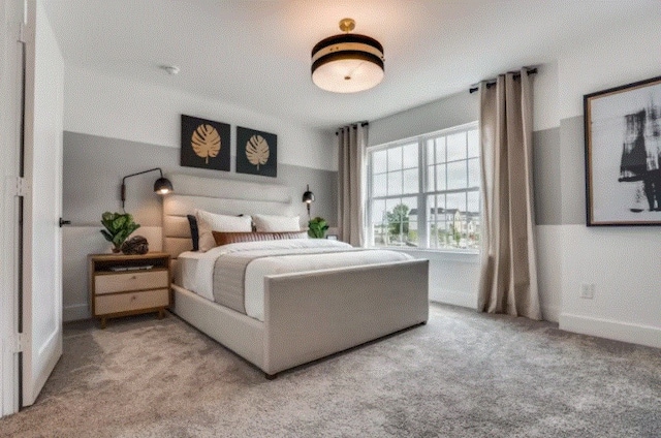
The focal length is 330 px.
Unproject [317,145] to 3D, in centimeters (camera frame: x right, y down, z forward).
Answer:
(-21, -119, 528)

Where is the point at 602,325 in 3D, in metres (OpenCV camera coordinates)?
(2.24, 0.88, 2.69)

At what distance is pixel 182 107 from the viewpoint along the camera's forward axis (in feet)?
12.6

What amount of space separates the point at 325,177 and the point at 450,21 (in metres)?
3.17

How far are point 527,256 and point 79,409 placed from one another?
362 cm

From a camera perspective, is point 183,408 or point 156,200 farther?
point 156,200

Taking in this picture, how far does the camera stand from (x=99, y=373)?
2.03m

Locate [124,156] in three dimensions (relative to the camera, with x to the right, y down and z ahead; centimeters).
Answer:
(-220, -67, 349)

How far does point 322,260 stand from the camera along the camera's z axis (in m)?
2.39

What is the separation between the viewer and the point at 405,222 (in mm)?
4531

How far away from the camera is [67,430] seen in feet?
4.75

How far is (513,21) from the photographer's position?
8.10ft

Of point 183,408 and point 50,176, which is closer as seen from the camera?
point 183,408

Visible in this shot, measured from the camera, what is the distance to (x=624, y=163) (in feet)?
8.59

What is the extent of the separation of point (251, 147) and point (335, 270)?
9.09 feet

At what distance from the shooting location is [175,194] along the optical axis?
368 centimetres

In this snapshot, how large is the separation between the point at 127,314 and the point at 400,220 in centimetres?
337

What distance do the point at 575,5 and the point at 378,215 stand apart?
314 centimetres

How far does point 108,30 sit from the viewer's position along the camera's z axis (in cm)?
257

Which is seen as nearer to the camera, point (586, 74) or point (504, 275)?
point (586, 74)

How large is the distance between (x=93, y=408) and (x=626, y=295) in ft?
12.1

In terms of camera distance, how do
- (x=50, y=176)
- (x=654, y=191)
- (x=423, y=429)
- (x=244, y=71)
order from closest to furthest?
(x=423, y=429)
(x=50, y=176)
(x=654, y=191)
(x=244, y=71)

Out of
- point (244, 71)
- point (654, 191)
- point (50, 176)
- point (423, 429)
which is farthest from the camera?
point (244, 71)
